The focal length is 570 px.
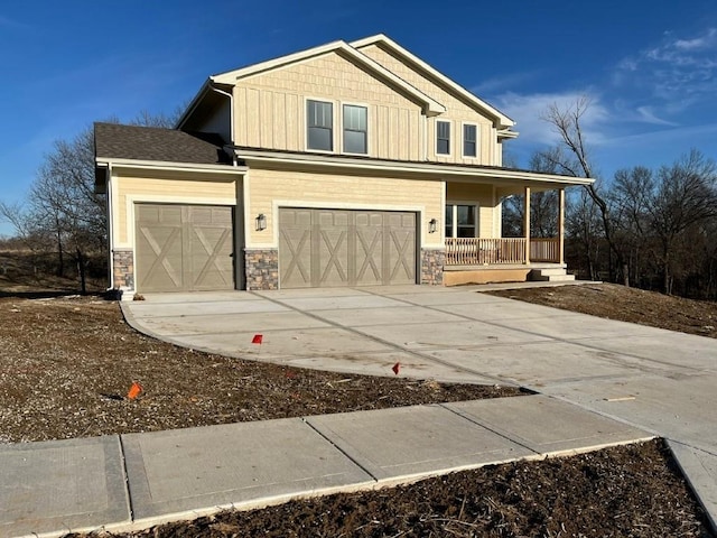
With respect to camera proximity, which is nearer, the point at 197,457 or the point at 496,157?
the point at 197,457

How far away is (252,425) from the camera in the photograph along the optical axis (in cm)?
461

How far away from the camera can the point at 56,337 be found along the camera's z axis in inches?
313

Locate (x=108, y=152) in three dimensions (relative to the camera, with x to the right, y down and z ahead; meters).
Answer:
(-6.31, -2.92, 14.45)

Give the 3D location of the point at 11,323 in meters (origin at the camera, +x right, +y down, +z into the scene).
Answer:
(-5.32, 0.83, 8.80)

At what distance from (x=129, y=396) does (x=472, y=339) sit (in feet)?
18.8

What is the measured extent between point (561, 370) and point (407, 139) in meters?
13.2

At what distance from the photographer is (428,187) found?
18359mm

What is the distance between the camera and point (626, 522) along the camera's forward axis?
3.20 meters

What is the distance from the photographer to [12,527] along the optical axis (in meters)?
2.88

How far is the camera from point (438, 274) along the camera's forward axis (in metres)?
18.5

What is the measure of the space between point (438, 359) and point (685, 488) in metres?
4.10

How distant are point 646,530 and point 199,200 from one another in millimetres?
13876

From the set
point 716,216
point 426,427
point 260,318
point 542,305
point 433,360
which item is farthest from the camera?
point 716,216

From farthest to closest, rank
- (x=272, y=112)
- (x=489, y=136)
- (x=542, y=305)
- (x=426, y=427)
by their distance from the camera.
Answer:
1. (x=489, y=136)
2. (x=272, y=112)
3. (x=542, y=305)
4. (x=426, y=427)

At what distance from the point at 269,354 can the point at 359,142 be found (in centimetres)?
1197

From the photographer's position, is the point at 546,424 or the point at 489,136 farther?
the point at 489,136

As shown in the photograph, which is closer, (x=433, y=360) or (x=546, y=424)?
(x=546, y=424)

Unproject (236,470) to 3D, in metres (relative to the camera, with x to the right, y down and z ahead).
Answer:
(-0.78, 1.29, 3.67)

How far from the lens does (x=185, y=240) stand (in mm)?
15219

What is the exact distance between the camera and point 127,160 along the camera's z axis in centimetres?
1406

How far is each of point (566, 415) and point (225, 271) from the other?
12.1 meters

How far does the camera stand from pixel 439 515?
10.5ft
